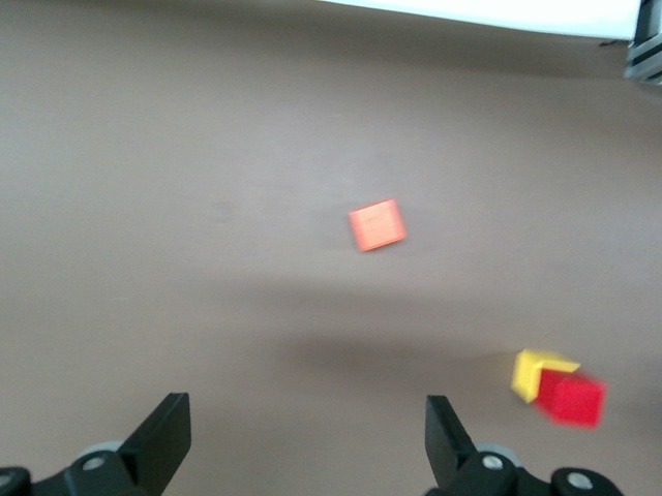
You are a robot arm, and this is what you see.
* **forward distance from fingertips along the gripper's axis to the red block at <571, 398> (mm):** 269
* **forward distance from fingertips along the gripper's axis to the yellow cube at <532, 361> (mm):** 325
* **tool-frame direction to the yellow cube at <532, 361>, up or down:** down
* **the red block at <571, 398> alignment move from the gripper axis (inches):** 10.8 to the right, 4.9 down
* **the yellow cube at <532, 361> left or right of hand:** right
